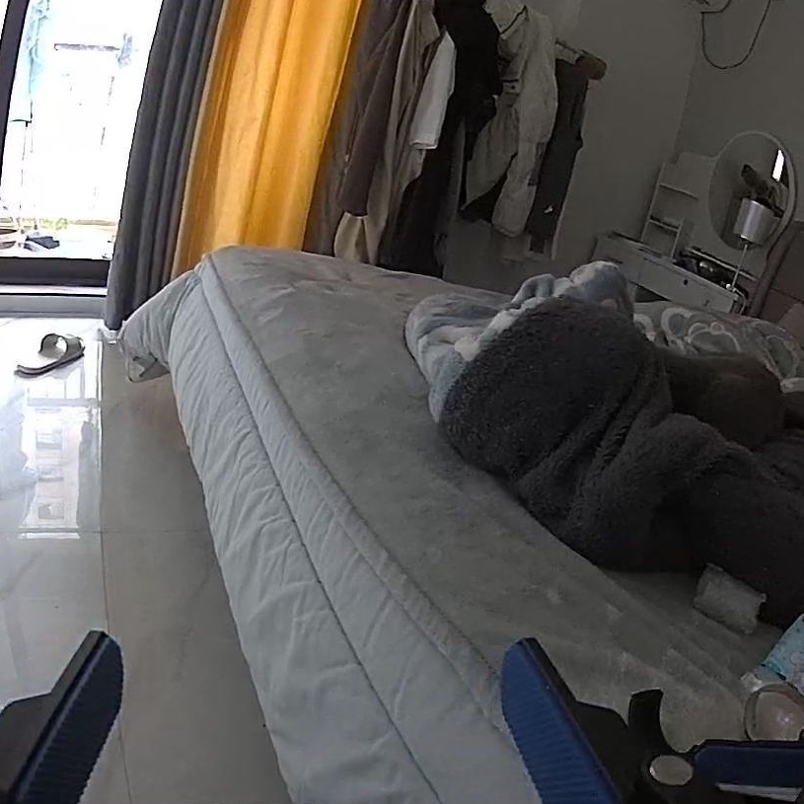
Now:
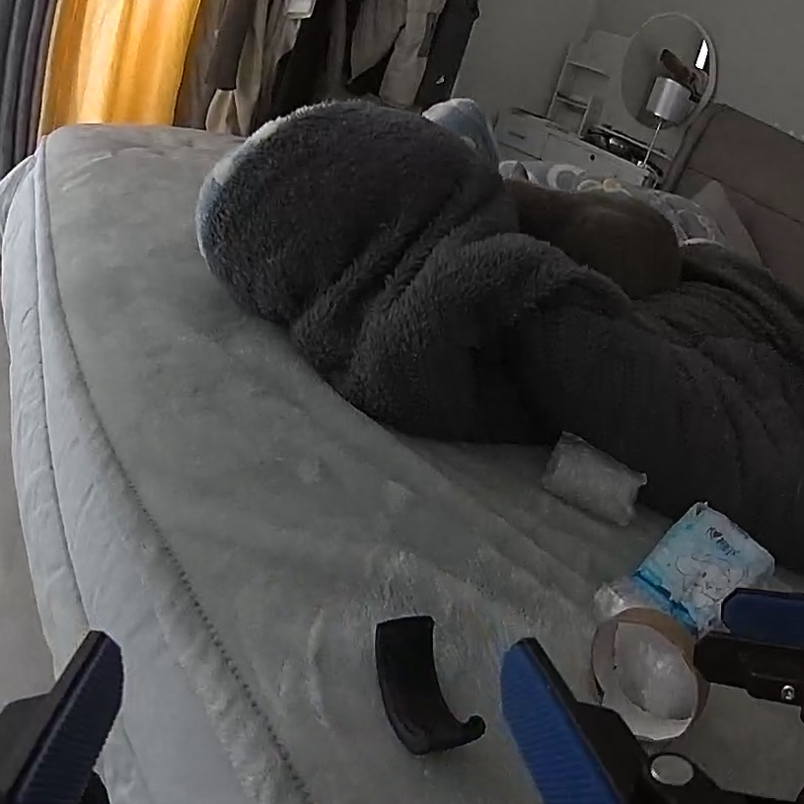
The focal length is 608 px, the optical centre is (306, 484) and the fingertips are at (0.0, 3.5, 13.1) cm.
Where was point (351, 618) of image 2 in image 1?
[604, 695]
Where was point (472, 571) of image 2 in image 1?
[665, 665]
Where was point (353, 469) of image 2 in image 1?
[581, 594]
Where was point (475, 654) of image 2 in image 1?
[677, 717]
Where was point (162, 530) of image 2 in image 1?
[467, 636]
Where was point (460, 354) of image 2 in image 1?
[648, 510]
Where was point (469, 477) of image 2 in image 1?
[646, 599]
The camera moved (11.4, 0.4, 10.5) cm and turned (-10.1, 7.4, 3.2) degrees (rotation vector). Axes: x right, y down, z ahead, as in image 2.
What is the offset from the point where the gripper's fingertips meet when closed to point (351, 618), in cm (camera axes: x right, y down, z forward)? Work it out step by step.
In image 1: (604, 695)
Lens distortion: too large to triangulate
Depth ~ 22.5 cm
Right of the camera = (x - centre x) * depth / focal length = (351 - 306) * 22.5 / 608 = 1.7 cm
Down from the camera = (y - centre y) * depth / focal length = (618 - 484) * 22.5 / 608 = 5.0 cm
From the fingertips = (right, down, depth) - fingertips = (1.7, 5.0, 22.5) - (0.0, 3.5, 13.1) = (1.7, 1.5, 9.4) cm
Would the fingertips close on that exact spot? no
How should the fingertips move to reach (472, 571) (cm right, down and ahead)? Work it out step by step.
In image 1: (665, 665)
Lens distortion: too large to triangulate
Depth ~ 25.8 cm
Right of the camera ~ 7.2 cm
Down from the camera ~ 3.8 cm
From the fingertips = (right, down, depth) - fingertips = (7.2, 3.8, 25.8) - (0.0, 3.5, 13.1) = (7.2, 0.3, 12.7) cm
Would the fingertips close on that exact spot? no
